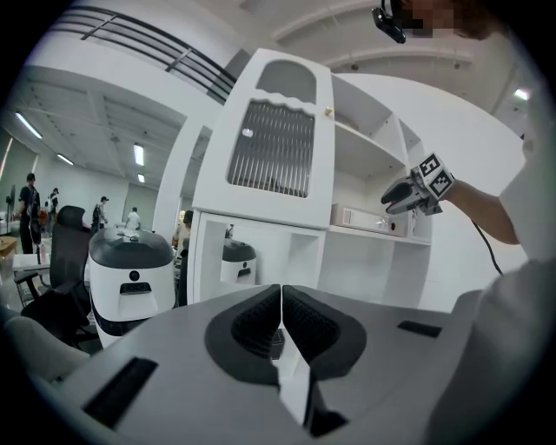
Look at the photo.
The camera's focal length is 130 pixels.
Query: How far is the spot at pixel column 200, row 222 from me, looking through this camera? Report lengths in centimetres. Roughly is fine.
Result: Approximately 25 cm.
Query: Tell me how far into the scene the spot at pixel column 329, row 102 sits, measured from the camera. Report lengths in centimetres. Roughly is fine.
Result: Approximately 31 cm.
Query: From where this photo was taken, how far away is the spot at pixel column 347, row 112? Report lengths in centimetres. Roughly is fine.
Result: Approximately 52 cm.
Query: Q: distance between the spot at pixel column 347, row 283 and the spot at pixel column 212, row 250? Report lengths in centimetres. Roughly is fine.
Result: Approximately 68 cm.
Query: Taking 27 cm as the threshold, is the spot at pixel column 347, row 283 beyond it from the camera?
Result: Yep.
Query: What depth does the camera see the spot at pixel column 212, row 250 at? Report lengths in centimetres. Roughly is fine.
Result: Approximately 32 cm.
